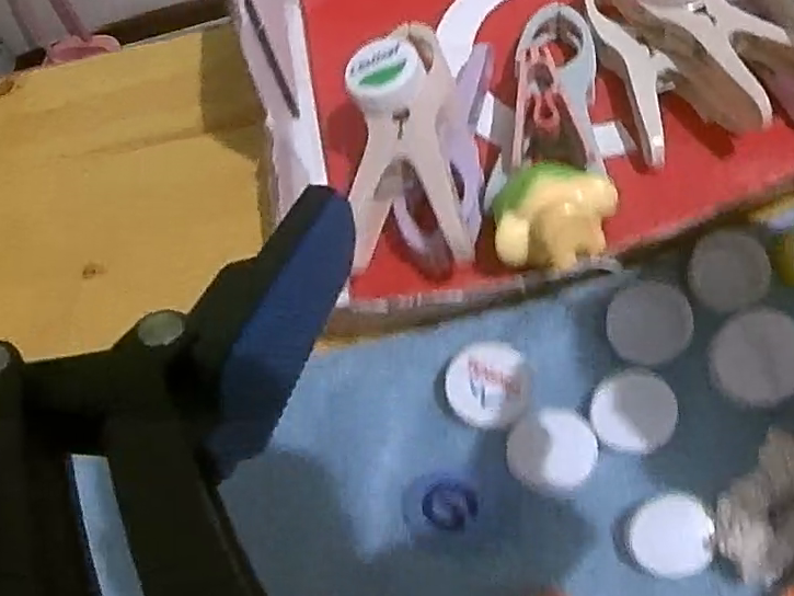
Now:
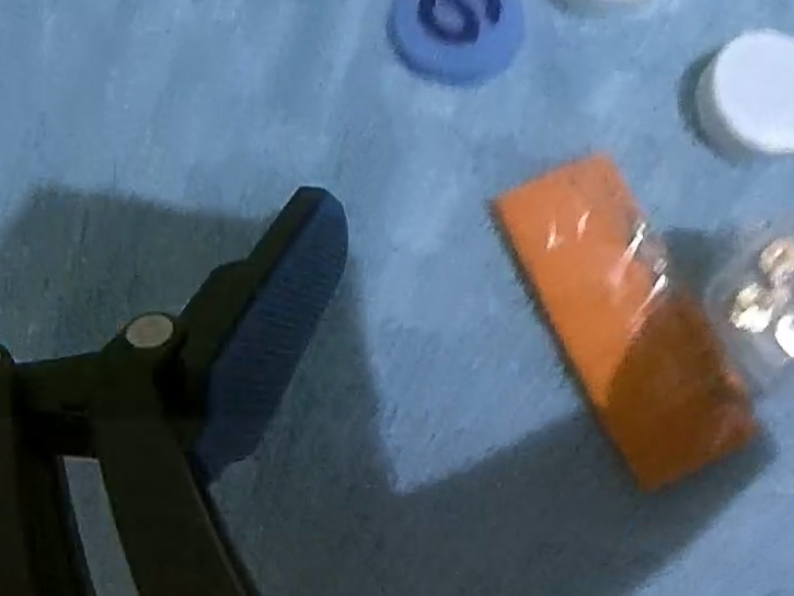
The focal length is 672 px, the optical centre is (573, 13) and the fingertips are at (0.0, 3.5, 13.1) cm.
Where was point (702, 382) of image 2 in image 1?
out of view
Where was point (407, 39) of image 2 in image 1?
[418, 528]
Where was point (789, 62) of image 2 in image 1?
[690, 513]
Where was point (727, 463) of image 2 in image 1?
out of view
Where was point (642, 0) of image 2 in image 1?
[577, 484]
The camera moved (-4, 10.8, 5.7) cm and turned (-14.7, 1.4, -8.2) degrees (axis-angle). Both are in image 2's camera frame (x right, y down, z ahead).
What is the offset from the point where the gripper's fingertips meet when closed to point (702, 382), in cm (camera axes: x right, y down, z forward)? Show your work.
Same point in image 1: out of view, so can't triangulate
Estimated depth ~ 12.3 cm
Right of the camera ~ 2.7 cm
Down from the camera ~ 7.7 cm
From the fingertips = (right, down, depth) - fingertips = (2.7, 7.7, 12.3) - (0.0, 3.5, 13.1) = (2.7, 4.2, -0.8) cm
Between the fingers? no
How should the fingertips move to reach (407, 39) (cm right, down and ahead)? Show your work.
Same point in image 1: (418, 528)
Lens distortion: too large to triangulate
Estimated depth ~ 14.9 cm
Right of the camera = (x - centre x) * depth / focal length = (407 - 573) * 14.9 / 672 = -3.7 cm
Down from the camera = (y - centre y) * depth / focal length = (39 - 13) * 14.9 / 672 = 0.6 cm
From the fingertips = (right, down, depth) - fingertips = (-3.7, 0.6, 14.9) - (0.0, 3.5, 13.1) = (-3.7, -2.9, 1.8) cm
Between the fingers? no
